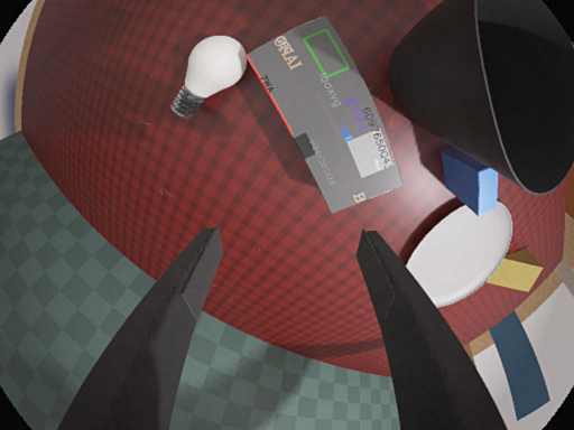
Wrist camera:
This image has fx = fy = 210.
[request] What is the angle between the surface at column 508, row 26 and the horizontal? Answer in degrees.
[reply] 88
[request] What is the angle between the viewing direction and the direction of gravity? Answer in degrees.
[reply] 31
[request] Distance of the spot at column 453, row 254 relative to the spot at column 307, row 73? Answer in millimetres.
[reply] 286
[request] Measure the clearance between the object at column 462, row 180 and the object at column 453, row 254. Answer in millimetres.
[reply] 23
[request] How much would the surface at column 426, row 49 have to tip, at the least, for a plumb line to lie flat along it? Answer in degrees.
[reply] 2
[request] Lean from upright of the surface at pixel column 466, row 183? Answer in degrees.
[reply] 0
